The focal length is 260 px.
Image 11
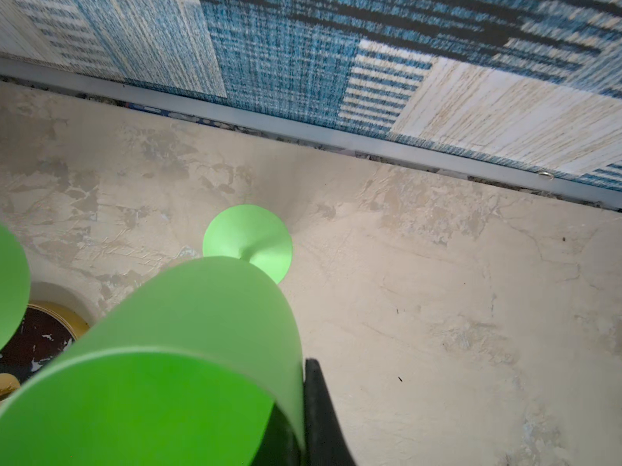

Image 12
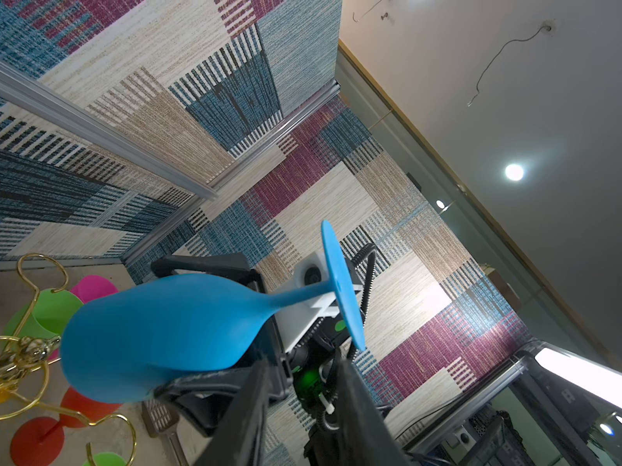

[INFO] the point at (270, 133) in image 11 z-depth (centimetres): 33.1
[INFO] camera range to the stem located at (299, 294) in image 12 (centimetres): 15.1
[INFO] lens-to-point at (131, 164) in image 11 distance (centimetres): 29.6
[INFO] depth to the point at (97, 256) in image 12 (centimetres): 80.7
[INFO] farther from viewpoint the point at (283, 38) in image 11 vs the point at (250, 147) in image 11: point at (250, 147) in image 11
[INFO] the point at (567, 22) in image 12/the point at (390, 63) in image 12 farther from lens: point at (390, 63) in image 12
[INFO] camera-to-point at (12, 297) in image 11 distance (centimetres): 12.7
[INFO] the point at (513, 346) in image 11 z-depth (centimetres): 30.5
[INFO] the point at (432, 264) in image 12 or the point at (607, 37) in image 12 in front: point at (432, 264) in image 12
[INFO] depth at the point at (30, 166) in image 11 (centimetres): 28.5
